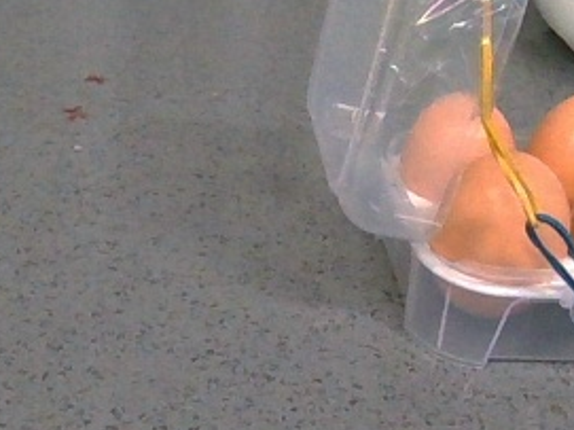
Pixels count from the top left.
The distance from the camera to pixel (98, 420) is 23 centimeters.
Pixel (426, 401) appears at a camera distance of 26 centimeters.
Straight-line distance, pixel (284, 318) to pixel (259, 225): 6 centimeters.
Between pixel (284, 318) and pixel (259, 225), the one that lies farther from the camera is pixel (259, 225).
The difference in camera distance, pixel (92, 11) minus pixel (98, 329), is 31 centimeters.
